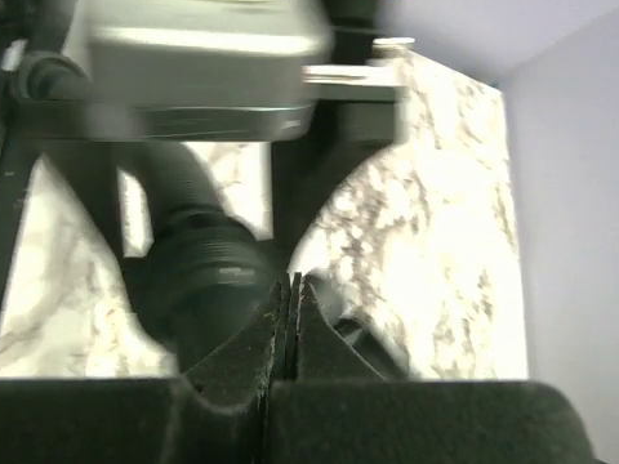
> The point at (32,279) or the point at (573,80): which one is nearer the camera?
the point at (32,279)
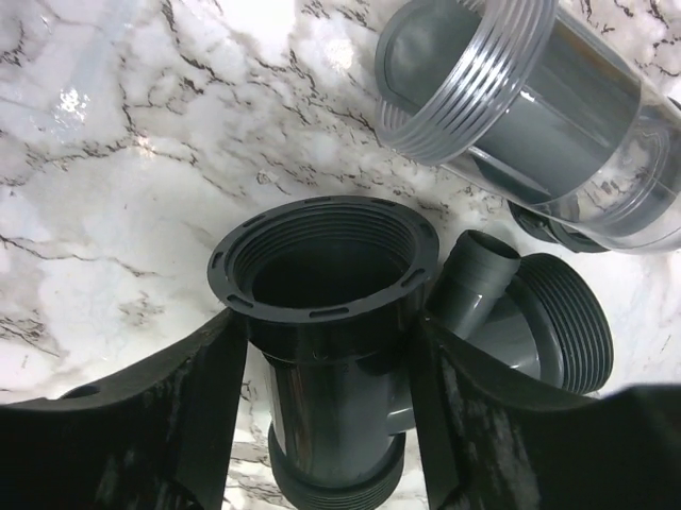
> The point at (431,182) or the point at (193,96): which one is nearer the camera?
the point at (193,96)
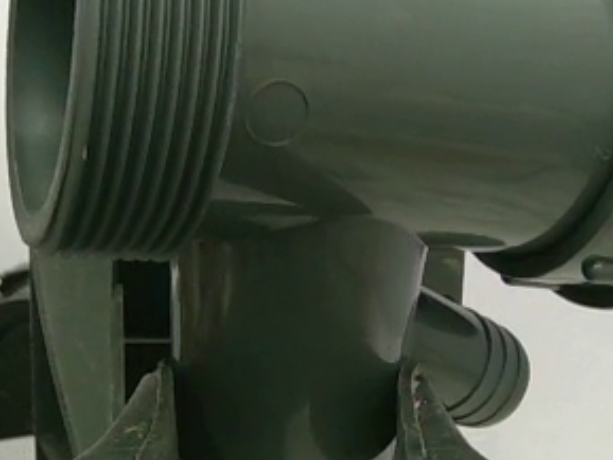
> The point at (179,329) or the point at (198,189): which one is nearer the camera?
the point at (198,189)
